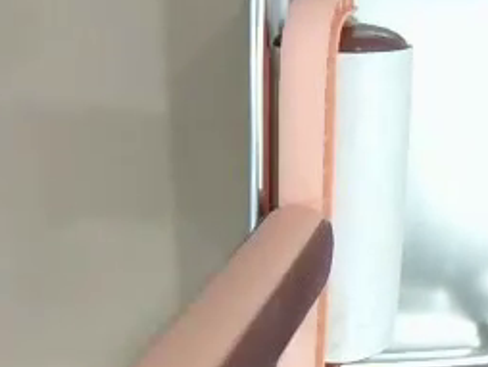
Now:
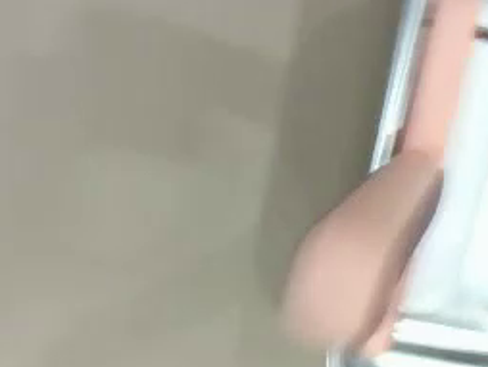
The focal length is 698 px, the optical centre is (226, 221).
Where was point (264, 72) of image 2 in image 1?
[145, 122]
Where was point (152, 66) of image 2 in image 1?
[30, 142]
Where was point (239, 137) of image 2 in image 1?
[137, 195]
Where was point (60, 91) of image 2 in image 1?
out of view
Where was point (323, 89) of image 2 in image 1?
[213, 125]
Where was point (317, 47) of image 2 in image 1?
[196, 82]
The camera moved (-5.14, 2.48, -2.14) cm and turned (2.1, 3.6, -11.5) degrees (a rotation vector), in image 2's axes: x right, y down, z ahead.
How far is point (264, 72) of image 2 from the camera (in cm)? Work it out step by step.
Same point in image 1: (145, 122)
Lens distortion: small
Without the rotation = (145, 122) rotated by (-2.1, -3.6, 11.5) degrees = (120, 129)
Disparity in x = 120 - 264 = -144 px
Pixels from centre = 120 - 226 = -106 px
Depth = (focal length · move right - pixels from centre · move ahead) / disparity = (698 · (-5.14) - (-106) · (-2.14)) / (-144) = (-3587.72 - 226.84) / (-144) = -3814.56 / (-144) = 26.5 cm
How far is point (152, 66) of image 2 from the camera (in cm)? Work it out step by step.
Same point in image 1: (30, 142)
Lens distortion: too large to triangulate
Estimated depth ≈ 26.3 cm
